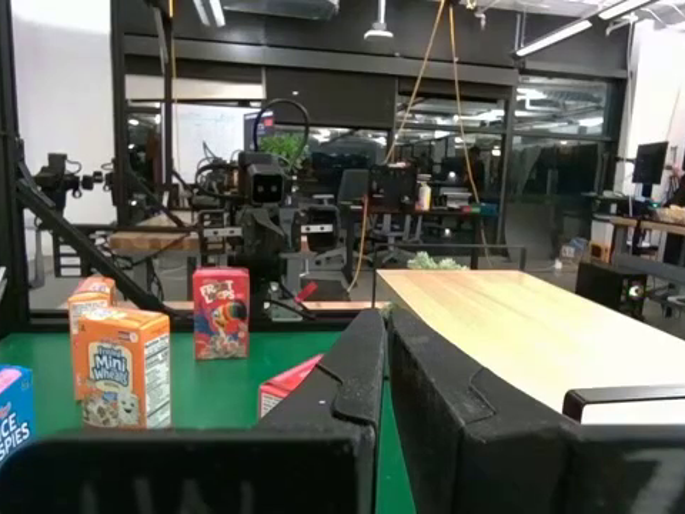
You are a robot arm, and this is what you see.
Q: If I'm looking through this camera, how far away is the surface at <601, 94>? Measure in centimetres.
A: 469.5 cm
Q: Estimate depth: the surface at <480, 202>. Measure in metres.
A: 4.804 m
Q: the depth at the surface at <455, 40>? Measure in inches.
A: 180.1 in
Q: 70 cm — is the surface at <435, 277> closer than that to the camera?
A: yes
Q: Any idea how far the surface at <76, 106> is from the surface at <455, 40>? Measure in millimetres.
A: 3636 mm
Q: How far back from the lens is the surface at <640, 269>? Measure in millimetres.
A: 3224 mm
